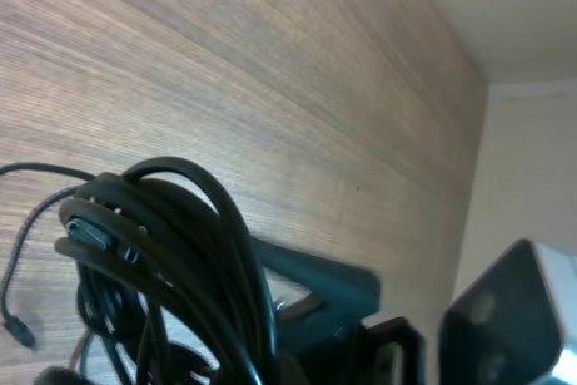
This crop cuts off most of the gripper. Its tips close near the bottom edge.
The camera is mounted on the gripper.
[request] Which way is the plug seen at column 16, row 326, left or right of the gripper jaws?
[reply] left
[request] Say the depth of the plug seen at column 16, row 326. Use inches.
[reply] 9.3
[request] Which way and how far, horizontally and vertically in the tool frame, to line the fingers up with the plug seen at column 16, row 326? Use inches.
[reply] left by 5.7, down by 3.3
